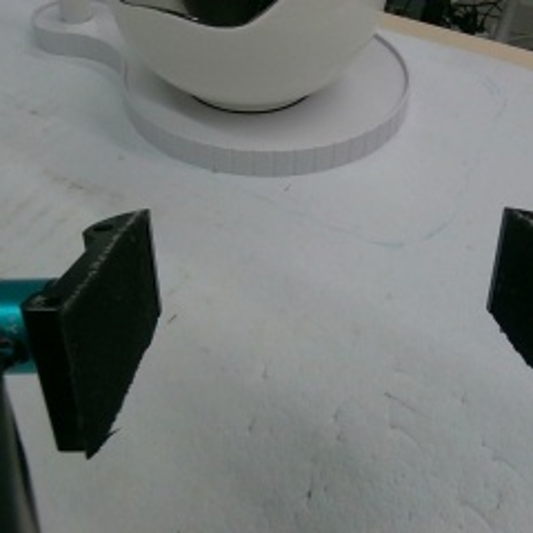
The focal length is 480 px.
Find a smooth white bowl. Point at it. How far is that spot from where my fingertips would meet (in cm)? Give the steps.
Where the fingertips would meet: pixel (324, 294), depth ~ 11.2 cm
Smooth white bowl: pixel (252, 67), depth ~ 20.7 cm
Forward = object depth - fingertip depth = 20.7 - 11.2 = 9.5 cm
Right of the fingertips ~ -2.3 cm
Down from the fingertips ~ -9.2 cm
Straight-line distance = sqrt(forward**2 + right**2 + down**2) = sqrt(9.5**2 + (-2.3)**2 + (-9.2)**2) = 13.4 cm
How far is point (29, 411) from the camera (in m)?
0.157
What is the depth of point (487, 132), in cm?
26.9
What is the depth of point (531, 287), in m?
0.100
